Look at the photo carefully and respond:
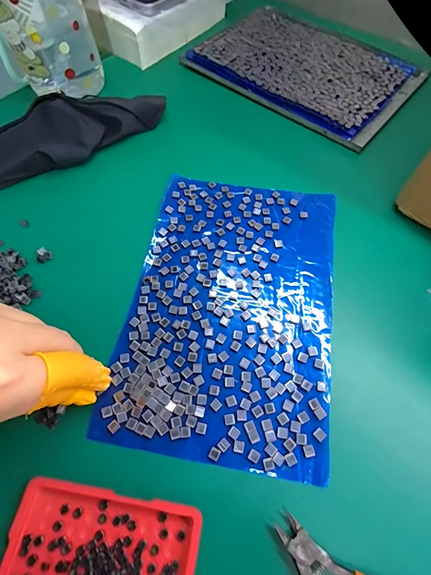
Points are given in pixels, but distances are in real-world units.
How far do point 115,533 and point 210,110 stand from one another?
427 mm

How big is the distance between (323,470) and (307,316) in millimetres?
99

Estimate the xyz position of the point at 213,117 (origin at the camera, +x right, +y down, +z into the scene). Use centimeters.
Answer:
(-0.3, -21.9, 39.5)

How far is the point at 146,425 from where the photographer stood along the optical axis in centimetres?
19.6

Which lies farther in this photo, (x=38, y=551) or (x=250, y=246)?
(x=250, y=246)

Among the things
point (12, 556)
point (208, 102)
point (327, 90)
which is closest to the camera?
point (12, 556)

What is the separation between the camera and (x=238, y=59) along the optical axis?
1.206 feet

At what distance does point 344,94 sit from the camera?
33.9 centimetres

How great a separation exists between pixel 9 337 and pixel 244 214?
200 millimetres

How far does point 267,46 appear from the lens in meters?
0.380

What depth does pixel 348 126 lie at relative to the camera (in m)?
0.315

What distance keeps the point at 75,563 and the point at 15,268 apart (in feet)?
0.654

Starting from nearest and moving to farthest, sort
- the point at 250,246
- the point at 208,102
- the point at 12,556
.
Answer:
the point at 12,556, the point at 250,246, the point at 208,102

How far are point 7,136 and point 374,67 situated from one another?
40.6 cm

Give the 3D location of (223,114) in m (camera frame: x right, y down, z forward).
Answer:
(0.011, -0.222, 0.395)

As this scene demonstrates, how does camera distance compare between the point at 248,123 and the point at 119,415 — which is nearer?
the point at 119,415

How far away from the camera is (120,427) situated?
7.73 inches

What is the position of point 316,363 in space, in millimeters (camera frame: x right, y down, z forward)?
(69, 52, 212)

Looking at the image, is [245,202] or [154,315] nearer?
[154,315]

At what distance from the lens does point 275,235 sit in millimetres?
263

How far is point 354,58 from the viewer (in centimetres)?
36.7

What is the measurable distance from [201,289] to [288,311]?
6.8cm

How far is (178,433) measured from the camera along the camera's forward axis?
194 mm
